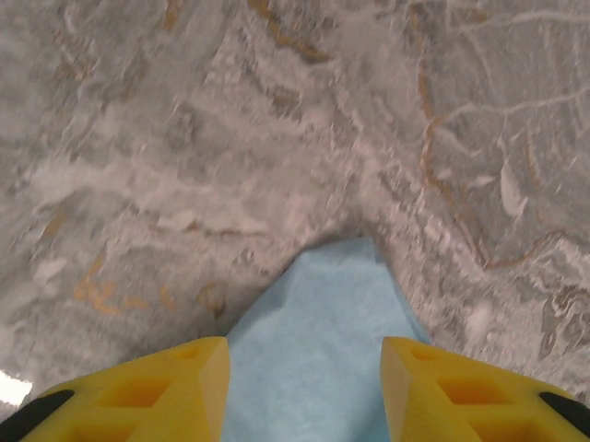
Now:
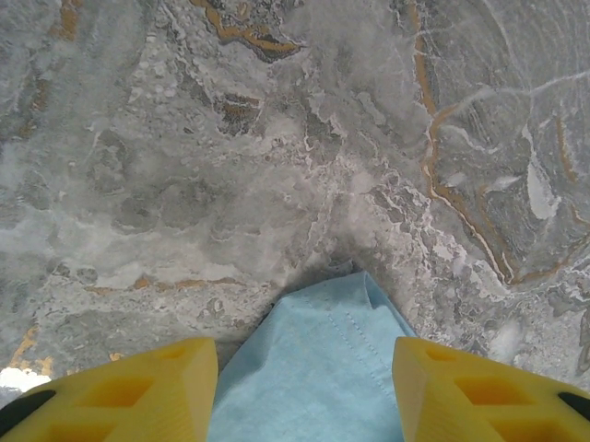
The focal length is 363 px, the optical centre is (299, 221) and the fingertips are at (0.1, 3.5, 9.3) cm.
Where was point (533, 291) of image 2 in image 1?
[504, 277]
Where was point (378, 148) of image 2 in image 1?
[386, 141]
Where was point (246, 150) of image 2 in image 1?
[286, 130]
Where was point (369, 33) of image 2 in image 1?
[385, 53]
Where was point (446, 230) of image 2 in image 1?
[435, 215]
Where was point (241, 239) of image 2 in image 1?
[274, 201]
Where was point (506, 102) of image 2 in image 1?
[485, 117]
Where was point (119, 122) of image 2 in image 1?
[194, 96]
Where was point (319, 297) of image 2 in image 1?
[331, 257]
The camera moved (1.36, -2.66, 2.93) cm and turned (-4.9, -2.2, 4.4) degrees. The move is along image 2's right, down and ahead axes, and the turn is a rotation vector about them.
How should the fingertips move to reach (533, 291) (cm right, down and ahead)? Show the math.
Match in image 1: (504, 277)
Lens distortion: small
Without the rotation = (504, 277) rotated by (4.9, 2.2, -4.4) degrees = (524, 230)
Shift in y = 230 - 291 = -61 px
Pixels from centre = 230 - 221 = 9 px
Depth = (focal length * move down - pixels from centre * move ahead) / shift = (363 * (-2.66) - 9 * 2.93) / (-61) = (-965.58 - 26.37) / (-61) = -991.95 / (-61) = 16.3 cm
Right of the camera = (x - centre x) * depth / focal length = (533 - 299) * 16.3 / 363 = 10.5 cm
Down from the camera = (y - centre y) * depth / focal length = (291 - 221) * 16.3 / 363 = 3.1 cm
Offset = (right, down, depth) - fingertips = (10.5, 3.1, 16.3) - (0.1, 3.5, 9.3) = (10.4, -0.4, 7.0) cm
Between the fingers? no
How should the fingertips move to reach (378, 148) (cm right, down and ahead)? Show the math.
Match in image 1: (386, 141)
Lens distortion: small
Without the rotation = (386, 141) rotated by (4.9, 2.2, -4.4) degrees = (395, 100)
Shift in y = 100 - 148 = -48 px
Pixels from centre = 100 - 221 = -121 px
Depth = (focal length * move down - pixels from centre * move ahead) / shift = (363 * (-2.66) - (-121) * 2.93) / (-48) = (-965.58 - (-354.53)) / (-48) = -611.05 / (-48) = 12.7 cm
Right of the camera = (x - centre x) * depth / focal length = (378 - 299) * 12.7 / 363 = 2.8 cm
Down from the camera = (y - centre y) * depth / focal length = (148 - 221) * 12.7 / 363 = -2.6 cm
Offset = (right, down, depth) - fingertips = (2.8, -2.6, 12.7) - (0.1, 3.5, 9.3) = (2.7, -6.1, 3.4) cm
Between the fingers? no
